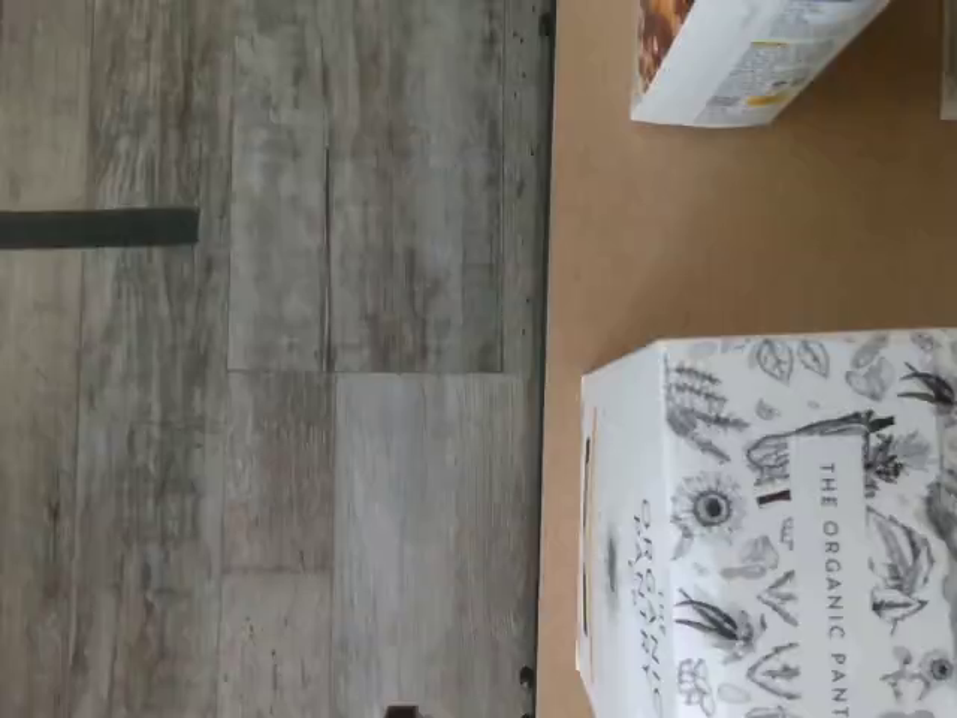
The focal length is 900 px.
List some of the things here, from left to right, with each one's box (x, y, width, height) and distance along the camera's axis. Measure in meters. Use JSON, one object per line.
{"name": "white food box", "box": [577, 329, 380, 389], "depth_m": 0.183}
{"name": "white food box", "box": [631, 0, 259, 127], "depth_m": 0.305}

